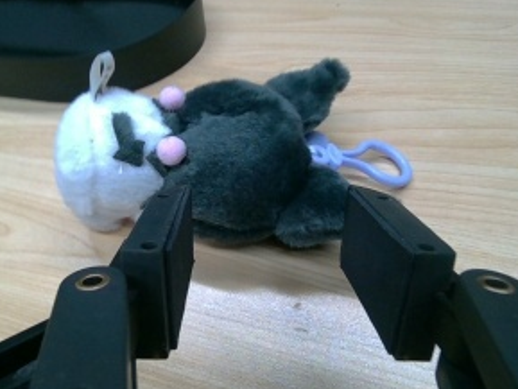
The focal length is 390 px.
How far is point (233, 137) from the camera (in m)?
0.142
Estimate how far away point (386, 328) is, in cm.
8.0
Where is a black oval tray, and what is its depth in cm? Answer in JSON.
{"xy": [8, 42], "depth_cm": 30.4}
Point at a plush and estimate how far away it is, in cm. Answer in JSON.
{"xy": [214, 140], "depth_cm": 14.2}
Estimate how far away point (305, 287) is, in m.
0.146
